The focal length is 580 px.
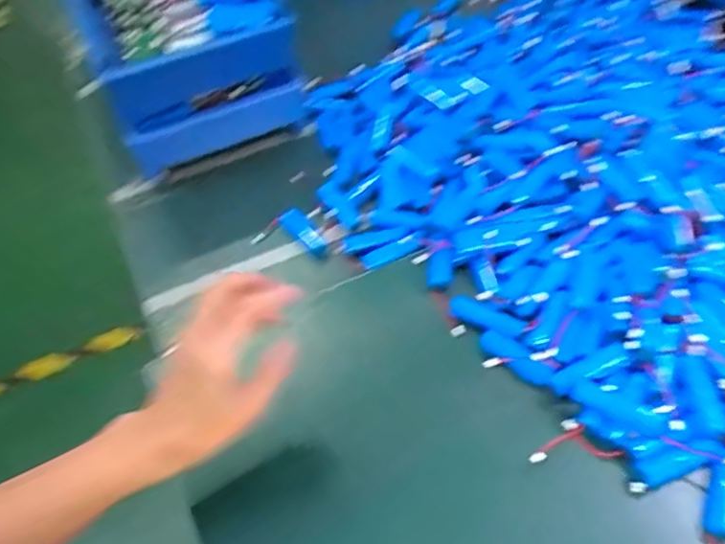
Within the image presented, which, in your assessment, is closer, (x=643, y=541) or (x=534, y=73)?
(x=643, y=541)

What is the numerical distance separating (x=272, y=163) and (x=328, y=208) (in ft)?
0.389

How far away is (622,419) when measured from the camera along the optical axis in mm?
480

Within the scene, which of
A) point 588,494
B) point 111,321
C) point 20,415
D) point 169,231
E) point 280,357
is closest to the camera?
point 280,357

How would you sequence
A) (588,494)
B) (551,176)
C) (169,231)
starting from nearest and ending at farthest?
(588,494) → (551,176) → (169,231)

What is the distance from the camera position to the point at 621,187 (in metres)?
0.621

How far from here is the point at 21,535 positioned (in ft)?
1.225

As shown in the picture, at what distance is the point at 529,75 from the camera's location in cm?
77.1

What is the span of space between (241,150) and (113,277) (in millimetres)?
901

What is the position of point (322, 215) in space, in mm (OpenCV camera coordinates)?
(-46, -66, 675)

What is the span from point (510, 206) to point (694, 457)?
0.965ft

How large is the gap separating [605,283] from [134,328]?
119.6cm

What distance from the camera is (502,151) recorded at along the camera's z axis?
26.25 inches

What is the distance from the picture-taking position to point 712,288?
0.541 metres

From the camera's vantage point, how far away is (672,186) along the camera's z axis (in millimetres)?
622

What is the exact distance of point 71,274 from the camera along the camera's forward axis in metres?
1.549

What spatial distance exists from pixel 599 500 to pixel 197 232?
52.8 centimetres

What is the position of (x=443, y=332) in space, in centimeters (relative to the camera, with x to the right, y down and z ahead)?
(7.8, 5.8, 56.1)

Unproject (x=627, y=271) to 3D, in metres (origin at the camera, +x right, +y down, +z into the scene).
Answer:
(0.259, -0.001, 0.573)

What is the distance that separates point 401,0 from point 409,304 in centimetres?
67.8

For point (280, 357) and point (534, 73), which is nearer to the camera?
point (280, 357)

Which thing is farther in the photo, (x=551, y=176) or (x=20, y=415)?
(x=20, y=415)

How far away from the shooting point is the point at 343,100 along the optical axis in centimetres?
79.2
